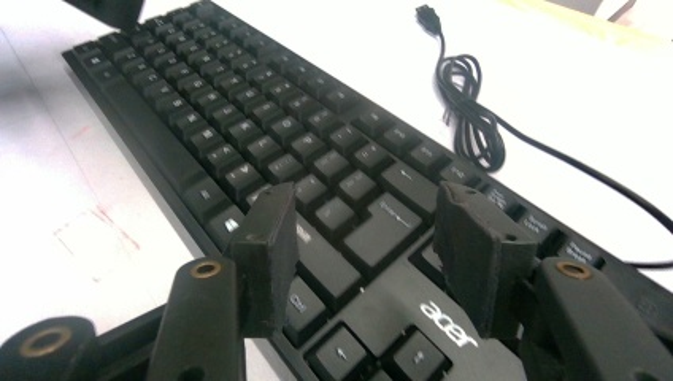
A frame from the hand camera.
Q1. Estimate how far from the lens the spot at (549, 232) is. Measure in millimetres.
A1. Around 147mm.

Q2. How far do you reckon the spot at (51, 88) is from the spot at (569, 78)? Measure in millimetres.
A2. About 391mm.

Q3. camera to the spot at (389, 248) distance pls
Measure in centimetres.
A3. Somewhere near 14.5cm.

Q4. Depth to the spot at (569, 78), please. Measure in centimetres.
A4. Looks like 26.5cm.

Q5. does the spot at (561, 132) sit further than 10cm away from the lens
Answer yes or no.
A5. yes

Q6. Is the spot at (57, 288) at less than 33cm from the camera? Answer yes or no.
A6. yes

